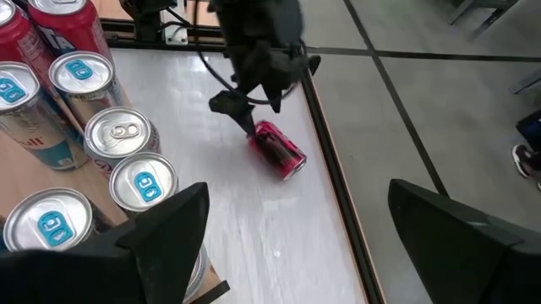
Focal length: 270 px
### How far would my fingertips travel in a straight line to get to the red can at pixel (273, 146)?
410 millimeters

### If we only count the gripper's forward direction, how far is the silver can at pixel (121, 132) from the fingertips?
143 millimeters

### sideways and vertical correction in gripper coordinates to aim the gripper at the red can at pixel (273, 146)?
left 5 millimeters, then down 119 millimeters

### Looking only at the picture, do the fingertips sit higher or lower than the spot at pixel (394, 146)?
lower

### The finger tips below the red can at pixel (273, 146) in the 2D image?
yes

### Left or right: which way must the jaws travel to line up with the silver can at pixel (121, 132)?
left

